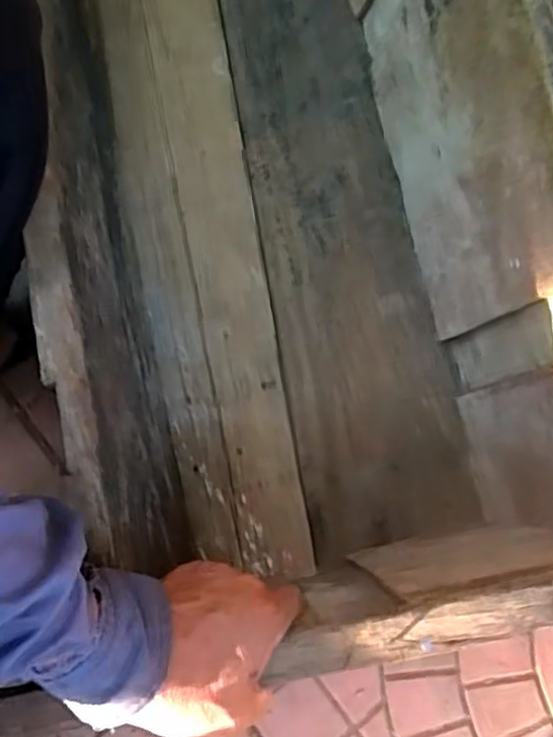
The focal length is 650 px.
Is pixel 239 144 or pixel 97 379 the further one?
pixel 239 144

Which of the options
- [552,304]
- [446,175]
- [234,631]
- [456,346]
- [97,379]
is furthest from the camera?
[456,346]

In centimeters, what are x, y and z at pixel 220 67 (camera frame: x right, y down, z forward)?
(-7.1, -37.1, 78.6)

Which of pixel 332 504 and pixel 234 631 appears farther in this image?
pixel 332 504

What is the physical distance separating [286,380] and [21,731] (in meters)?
0.420

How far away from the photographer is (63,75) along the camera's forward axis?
539mm

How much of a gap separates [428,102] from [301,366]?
30.3cm

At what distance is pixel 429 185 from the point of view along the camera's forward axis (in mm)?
690

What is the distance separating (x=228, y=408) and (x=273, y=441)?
0.061m

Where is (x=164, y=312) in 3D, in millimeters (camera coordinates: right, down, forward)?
(-126, -64, 720)

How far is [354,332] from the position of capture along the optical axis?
2.403ft

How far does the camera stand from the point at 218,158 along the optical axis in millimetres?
763

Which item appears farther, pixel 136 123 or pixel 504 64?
pixel 136 123

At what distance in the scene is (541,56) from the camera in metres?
0.504

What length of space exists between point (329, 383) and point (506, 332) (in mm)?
194

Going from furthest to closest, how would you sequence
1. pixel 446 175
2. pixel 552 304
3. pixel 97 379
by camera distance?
pixel 446 175
pixel 552 304
pixel 97 379

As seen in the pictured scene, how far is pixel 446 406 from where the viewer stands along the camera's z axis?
72.7 cm

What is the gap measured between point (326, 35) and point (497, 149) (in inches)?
13.88

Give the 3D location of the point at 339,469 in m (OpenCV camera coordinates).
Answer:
(0.066, 0.106, 0.707)

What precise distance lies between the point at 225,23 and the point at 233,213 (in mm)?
253

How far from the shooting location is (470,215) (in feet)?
2.030

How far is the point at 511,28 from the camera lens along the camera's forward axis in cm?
52.4

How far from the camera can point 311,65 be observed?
0.792m
